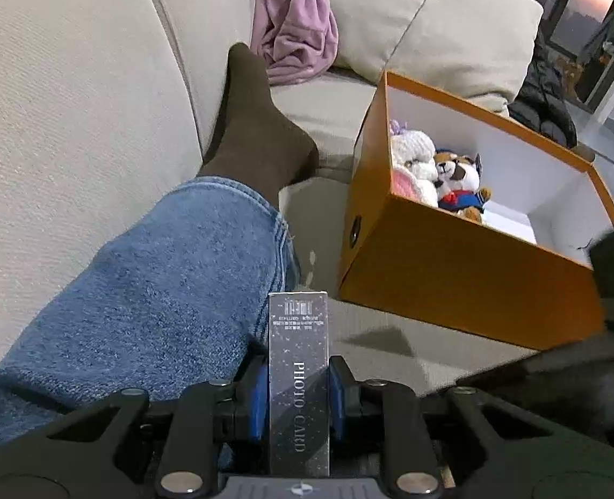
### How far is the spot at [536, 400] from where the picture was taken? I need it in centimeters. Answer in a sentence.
The spot at [536, 400] sits about 12.8 cm away.

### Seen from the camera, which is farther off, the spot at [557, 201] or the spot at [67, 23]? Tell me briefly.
The spot at [557, 201], I'd say.

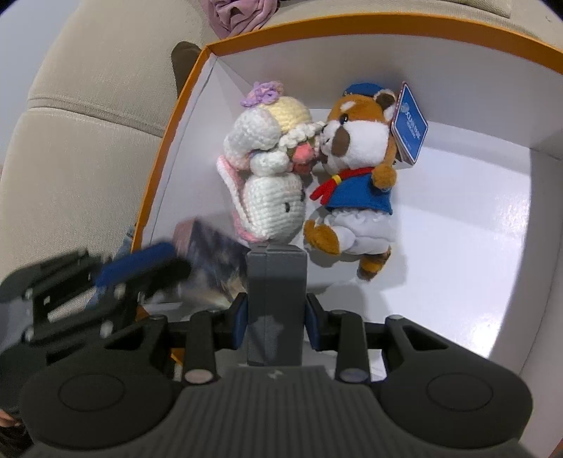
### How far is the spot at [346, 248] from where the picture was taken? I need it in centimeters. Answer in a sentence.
The spot at [346, 248] sits about 16.4 cm away.

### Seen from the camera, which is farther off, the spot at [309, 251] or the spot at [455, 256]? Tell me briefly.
The spot at [309, 251], I'd say.

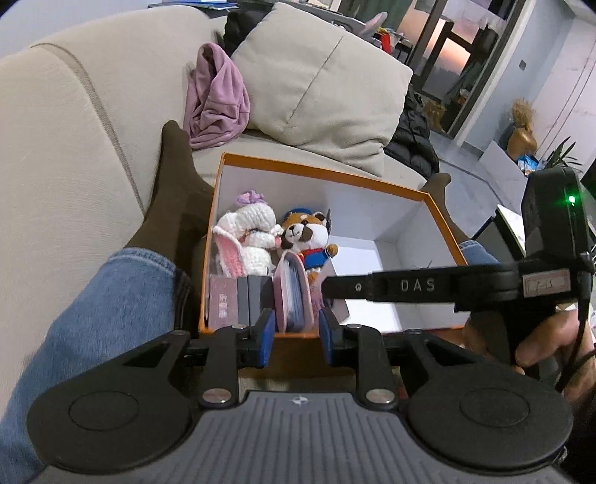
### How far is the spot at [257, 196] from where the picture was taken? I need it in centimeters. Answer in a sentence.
The spot at [257, 196] sits about 33.0 cm away.

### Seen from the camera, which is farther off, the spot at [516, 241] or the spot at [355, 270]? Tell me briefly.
The spot at [516, 241], I'd say.

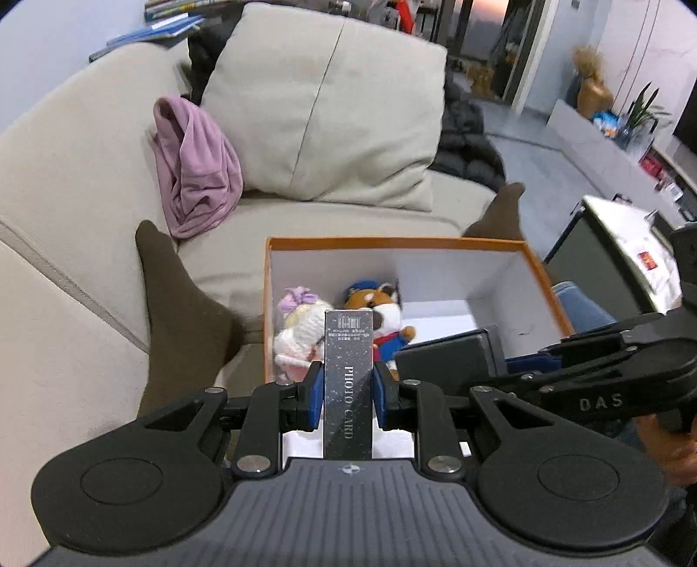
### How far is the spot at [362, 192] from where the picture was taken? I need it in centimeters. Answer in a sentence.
The spot at [362, 192] sits about 49.3 cm away.

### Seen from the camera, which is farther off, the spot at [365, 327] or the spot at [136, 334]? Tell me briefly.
The spot at [136, 334], I'd say.

